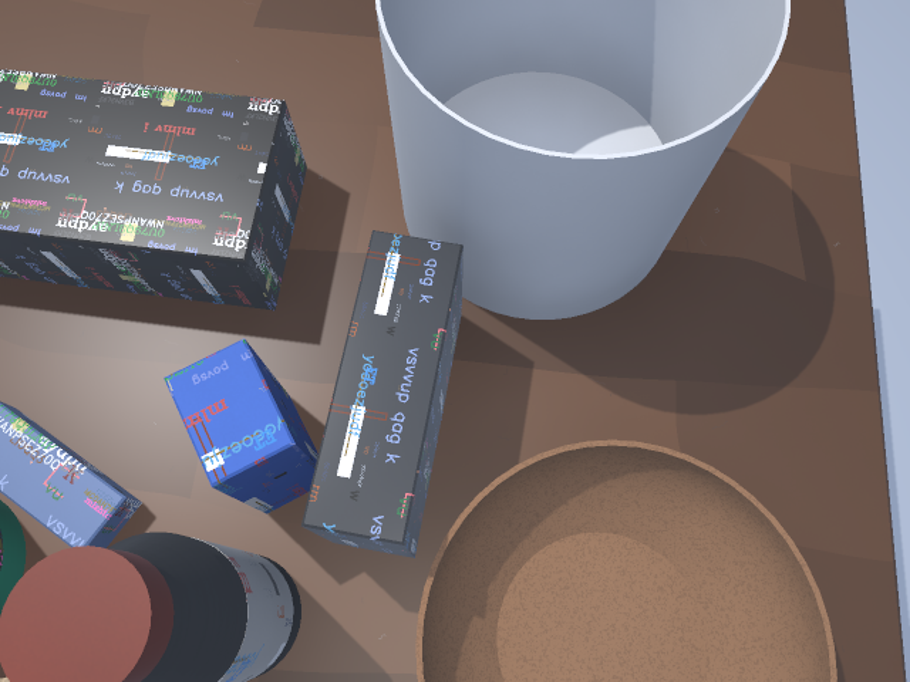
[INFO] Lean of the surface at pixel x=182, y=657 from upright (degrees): 18
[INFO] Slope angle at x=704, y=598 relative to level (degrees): 36
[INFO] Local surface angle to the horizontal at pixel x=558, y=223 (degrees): 90
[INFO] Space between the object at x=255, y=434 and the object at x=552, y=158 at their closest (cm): 8
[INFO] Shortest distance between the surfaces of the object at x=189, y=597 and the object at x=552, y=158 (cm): 12
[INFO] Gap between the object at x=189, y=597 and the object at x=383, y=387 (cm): 2
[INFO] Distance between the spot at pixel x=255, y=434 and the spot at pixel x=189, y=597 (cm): 6
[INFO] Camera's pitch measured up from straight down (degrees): 19
